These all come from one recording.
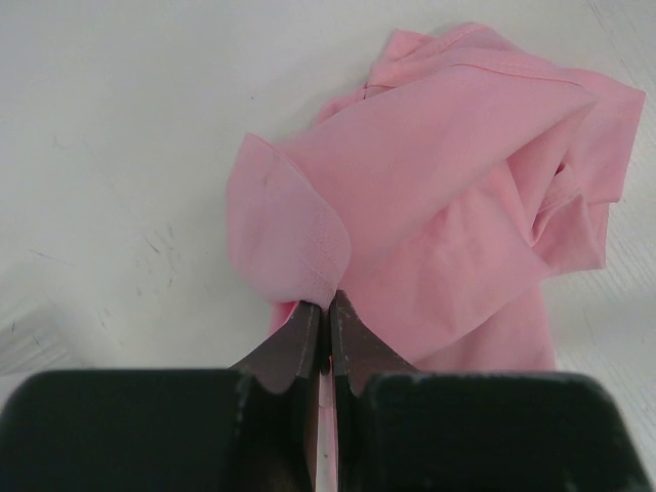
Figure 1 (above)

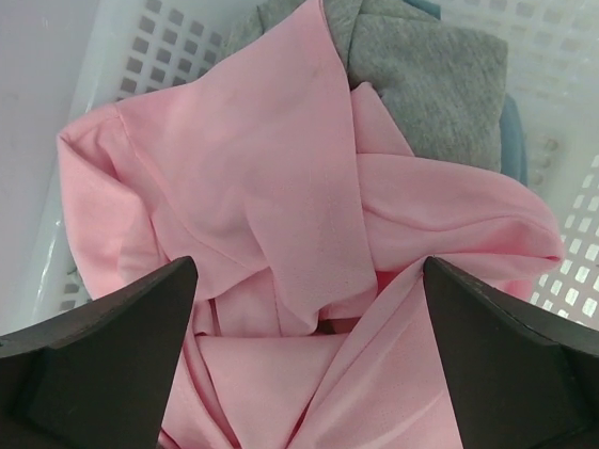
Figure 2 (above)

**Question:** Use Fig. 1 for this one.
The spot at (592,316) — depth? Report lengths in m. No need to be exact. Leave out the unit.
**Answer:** 0.25

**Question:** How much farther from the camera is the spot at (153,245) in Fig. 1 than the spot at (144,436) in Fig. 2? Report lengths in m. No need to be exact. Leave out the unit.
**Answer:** 0.20

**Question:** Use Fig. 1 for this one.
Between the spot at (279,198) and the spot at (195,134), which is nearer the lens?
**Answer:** spot at (279,198)

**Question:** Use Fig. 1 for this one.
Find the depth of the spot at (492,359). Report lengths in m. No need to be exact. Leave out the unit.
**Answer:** 0.26

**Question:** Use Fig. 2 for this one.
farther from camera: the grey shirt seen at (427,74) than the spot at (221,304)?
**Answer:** Nope.

